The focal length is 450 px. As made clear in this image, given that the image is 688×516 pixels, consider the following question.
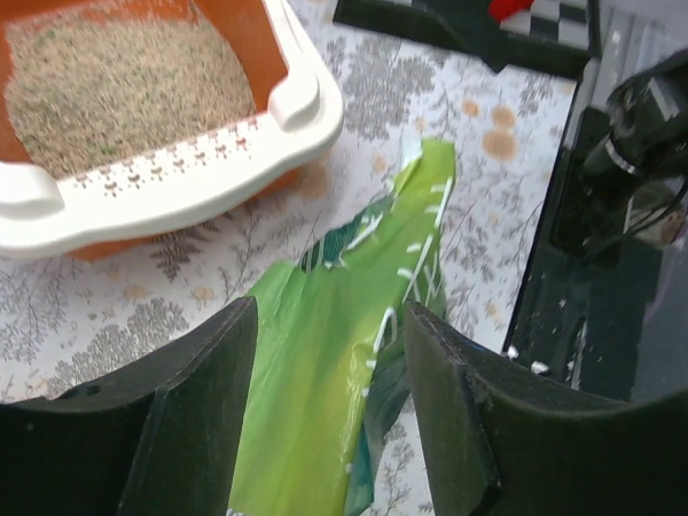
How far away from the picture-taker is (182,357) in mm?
92

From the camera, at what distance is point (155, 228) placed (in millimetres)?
308

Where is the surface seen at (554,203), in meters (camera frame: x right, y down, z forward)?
(0.224, -0.058, 0.481)

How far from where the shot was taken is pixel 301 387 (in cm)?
19.1

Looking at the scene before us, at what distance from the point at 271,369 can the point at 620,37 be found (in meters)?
0.655

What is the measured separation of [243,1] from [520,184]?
33.1cm

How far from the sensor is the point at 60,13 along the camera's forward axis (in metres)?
0.487

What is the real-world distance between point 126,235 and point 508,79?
18.40 inches

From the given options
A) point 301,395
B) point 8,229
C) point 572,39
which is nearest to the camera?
point 301,395

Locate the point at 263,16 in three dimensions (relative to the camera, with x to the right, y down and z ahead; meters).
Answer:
(-0.069, -0.206, 0.379)

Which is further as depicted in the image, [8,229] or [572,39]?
[572,39]

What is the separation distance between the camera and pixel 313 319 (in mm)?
215

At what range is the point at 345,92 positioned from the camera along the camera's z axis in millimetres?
505

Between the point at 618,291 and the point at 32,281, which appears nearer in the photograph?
the point at 32,281

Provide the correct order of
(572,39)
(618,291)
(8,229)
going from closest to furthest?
(8,229) → (618,291) → (572,39)

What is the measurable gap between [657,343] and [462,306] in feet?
0.639

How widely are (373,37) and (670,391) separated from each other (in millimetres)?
489

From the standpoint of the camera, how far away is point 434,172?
265mm

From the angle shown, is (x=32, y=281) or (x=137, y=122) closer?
(x=32, y=281)

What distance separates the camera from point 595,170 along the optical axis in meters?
0.457

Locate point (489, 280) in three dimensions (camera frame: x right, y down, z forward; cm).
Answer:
(14.0, 2.2, 43.8)

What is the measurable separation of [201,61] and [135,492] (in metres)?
0.493

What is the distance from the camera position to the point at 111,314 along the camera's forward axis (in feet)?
1.250
